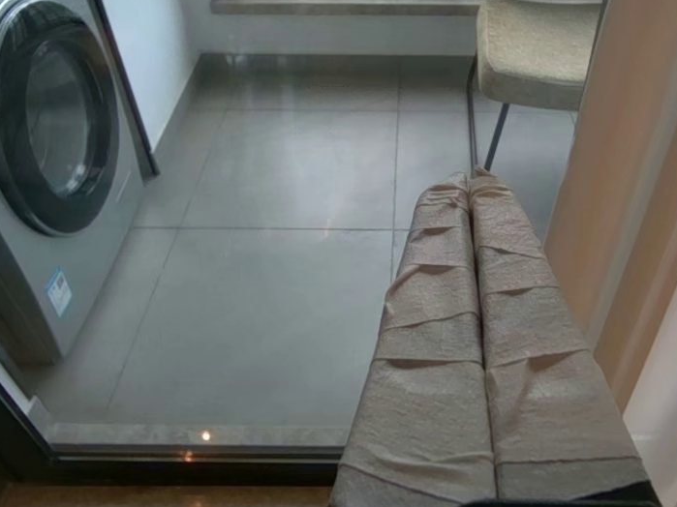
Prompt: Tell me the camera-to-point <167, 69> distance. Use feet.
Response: 5.7 feet.

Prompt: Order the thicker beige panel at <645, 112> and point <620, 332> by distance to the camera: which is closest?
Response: The thicker beige panel at <645, 112>.

